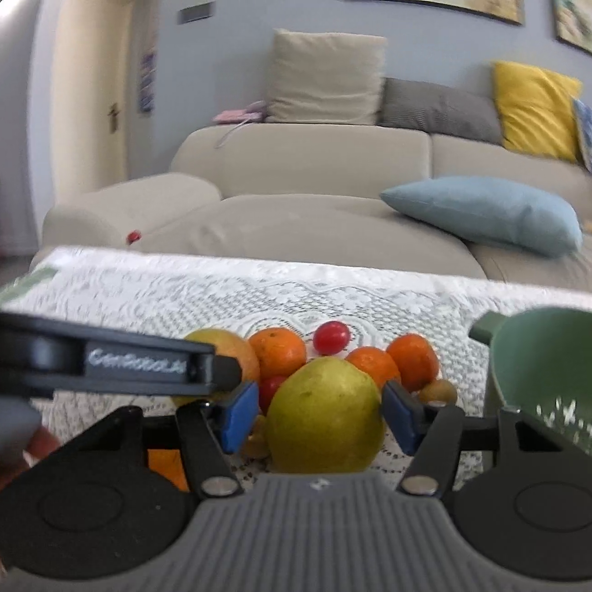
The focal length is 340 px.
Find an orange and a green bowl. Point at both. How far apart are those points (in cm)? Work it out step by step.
Orange: at (417, 362), depth ~ 23.6 cm
Green bowl: at (553, 358), depth ~ 20.6 cm
Offset across the image ~ 10.1 cm
Depth offset = 23.6 - 20.6 = 3.0 cm
Distance = sqrt(offset across the image**2 + depth offset**2) = sqrt(10.1**2 + 3.0**2) = 10.5 cm
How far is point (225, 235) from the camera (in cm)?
63.5
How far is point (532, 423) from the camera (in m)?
0.074
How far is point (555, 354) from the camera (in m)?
0.205
